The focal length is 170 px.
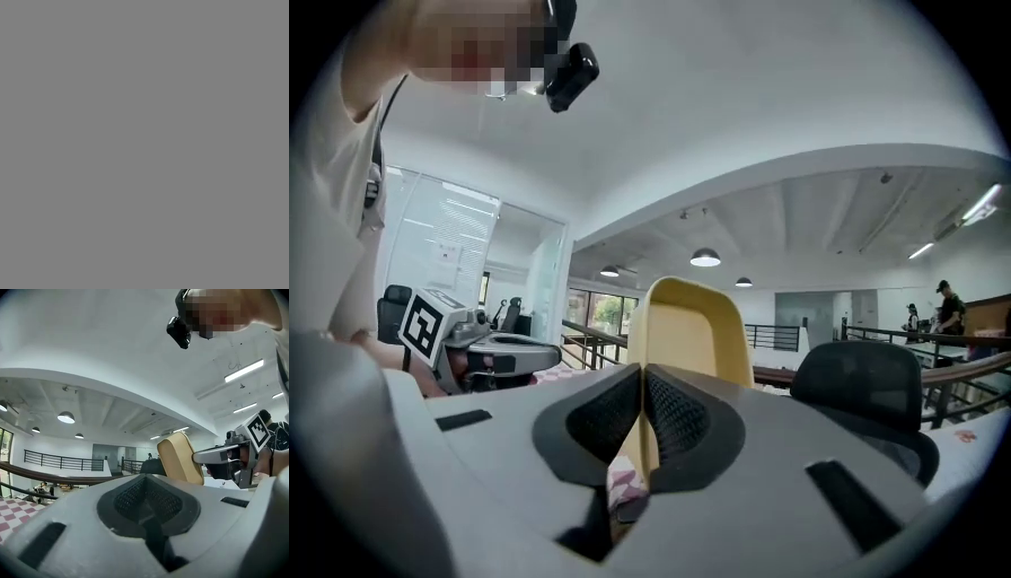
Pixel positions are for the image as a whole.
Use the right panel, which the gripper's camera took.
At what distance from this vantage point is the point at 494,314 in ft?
11.809

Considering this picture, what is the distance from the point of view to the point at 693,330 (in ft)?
0.570

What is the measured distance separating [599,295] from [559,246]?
14.301ft

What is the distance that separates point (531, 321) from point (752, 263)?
655.0 centimetres

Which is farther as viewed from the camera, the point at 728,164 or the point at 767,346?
the point at 767,346

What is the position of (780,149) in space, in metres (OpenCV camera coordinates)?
(0.791, -0.795, 0.702)

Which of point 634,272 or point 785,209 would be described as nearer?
point 785,209

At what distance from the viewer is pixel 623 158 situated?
1.879 metres

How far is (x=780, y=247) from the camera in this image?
14.944 ft

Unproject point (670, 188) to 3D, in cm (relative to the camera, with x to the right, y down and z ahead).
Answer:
(19.1, -75.9, 124.9)

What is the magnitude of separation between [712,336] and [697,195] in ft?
4.208

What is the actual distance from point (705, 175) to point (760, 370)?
1245 mm

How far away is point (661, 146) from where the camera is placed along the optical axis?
1424mm

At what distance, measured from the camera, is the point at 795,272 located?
4540 mm

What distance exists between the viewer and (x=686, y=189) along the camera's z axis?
44.97 inches

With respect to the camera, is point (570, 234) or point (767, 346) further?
point (767, 346)

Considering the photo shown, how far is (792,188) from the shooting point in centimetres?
235.7
